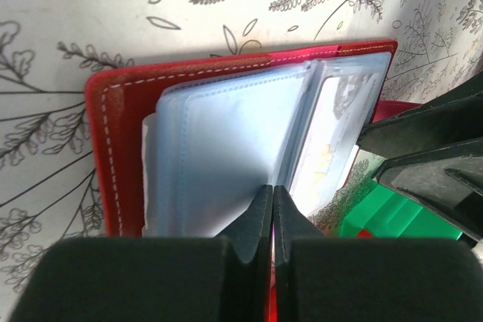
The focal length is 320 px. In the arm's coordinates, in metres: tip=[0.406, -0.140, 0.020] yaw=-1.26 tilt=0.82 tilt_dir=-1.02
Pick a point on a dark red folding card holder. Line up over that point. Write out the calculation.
Dark red folding card holder: at (124, 90)
Spot straight below the gripper: (264, 180)
Offset right in the picture ≈ -0.049 m
Offset up in the picture ≈ 0.072 m
Picture right, in the arm's axes = (cos(yaw), sin(yaw)) = (cos(-1.26), sin(-1.26)) = (0.306, -0.952)
Picture up, in the arm's axes = (-sin(yaw), cos(yaw)) = (0.952, 0.306)
Move = offset right × picture right + offset up × picture up = -0.049 × (0.306, -0.952) + 0.072 × (0.952, 0.306) = (0.054, 0.069) m
Target = tip + move = (0.406, -0.140) + (0.054, 0.069) = (0.460, -0.071) m
Length of the move = √(0.054² + 0.069²) = 0.088 m
Already lined up (within 0.02 m)? 0.088 ≥ 0.02, so no
